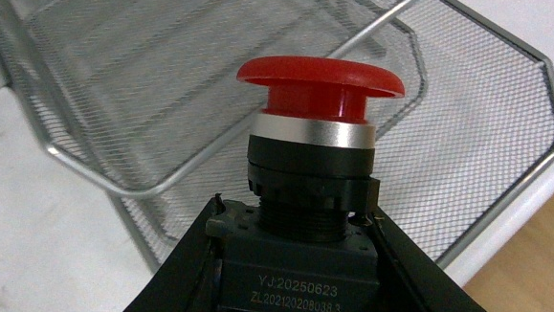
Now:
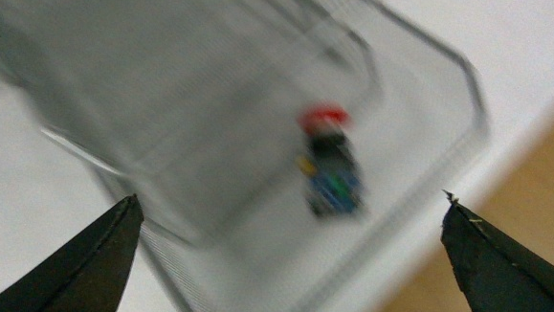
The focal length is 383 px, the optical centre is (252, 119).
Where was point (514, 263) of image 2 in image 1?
on the gripper
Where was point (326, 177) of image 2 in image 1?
hidden
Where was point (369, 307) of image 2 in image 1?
hidden
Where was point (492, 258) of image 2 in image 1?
on the gripper
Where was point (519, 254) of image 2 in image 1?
on the gripper
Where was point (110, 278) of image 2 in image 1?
on the gripper
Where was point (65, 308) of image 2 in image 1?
on the gripper
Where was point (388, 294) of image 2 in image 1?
hidden
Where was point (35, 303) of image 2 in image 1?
on the gripper
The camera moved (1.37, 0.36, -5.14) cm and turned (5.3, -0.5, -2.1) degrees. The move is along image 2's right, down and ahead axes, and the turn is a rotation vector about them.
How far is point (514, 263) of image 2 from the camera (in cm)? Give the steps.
Match in image 1: it moves with the camera, so can't triangulate
Depth ~ 7.6 cm
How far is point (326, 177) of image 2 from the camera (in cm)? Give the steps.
Match in image 1: hidden, so can't triangulate
Depth ~ 34.2 cm
